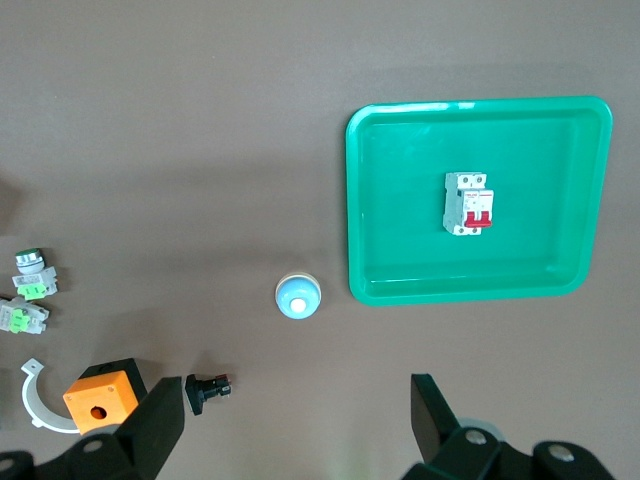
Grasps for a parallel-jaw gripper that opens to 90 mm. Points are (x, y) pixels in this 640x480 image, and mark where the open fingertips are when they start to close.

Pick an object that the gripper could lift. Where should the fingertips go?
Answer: [[269, 292], [326, 294]]

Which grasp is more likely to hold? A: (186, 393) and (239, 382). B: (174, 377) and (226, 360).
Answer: A

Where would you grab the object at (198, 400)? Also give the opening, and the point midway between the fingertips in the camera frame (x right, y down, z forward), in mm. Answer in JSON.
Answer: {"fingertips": [[194, 371], [210, 407]], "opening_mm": 67, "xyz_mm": [-181, 224, 582]}

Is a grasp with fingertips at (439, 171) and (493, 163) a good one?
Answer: No

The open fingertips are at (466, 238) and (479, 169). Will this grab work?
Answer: Yes

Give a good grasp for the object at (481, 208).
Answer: [[438, 211], [499, 199]]

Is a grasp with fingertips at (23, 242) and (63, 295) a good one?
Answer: Yes

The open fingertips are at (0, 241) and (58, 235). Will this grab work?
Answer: No

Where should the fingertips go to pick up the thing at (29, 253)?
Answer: [[17, 272], [60, 268]]

